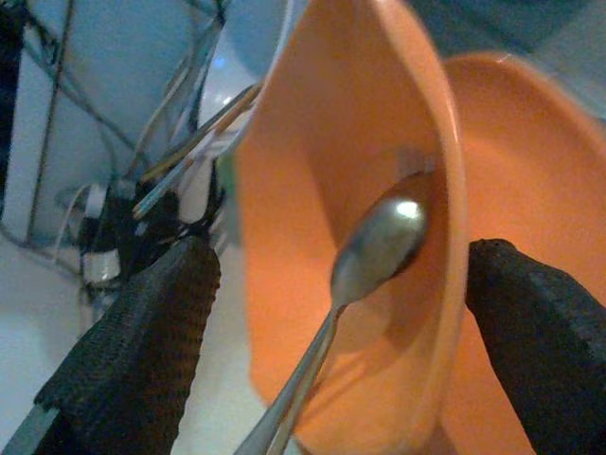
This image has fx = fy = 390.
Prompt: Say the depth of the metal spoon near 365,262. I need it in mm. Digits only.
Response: 119

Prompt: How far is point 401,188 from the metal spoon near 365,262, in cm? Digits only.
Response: 2.5

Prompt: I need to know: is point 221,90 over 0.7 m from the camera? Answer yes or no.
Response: No

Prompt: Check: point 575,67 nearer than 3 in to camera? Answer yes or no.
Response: No

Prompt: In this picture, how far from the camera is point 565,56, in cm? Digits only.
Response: 16.0

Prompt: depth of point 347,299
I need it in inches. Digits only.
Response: 5.0

